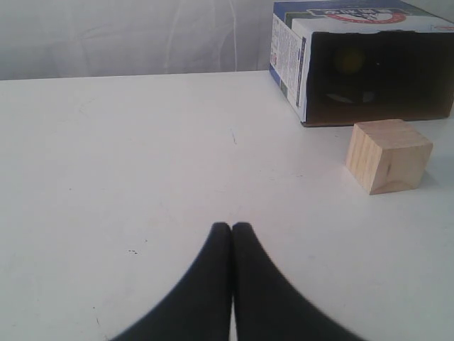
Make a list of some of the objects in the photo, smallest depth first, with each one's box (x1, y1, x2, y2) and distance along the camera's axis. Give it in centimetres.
1. wooden block: [346, 119, 433, 195]; 35.8 cm
2. cardboard box: [270, 0, 454, 126]; 45.0 cm

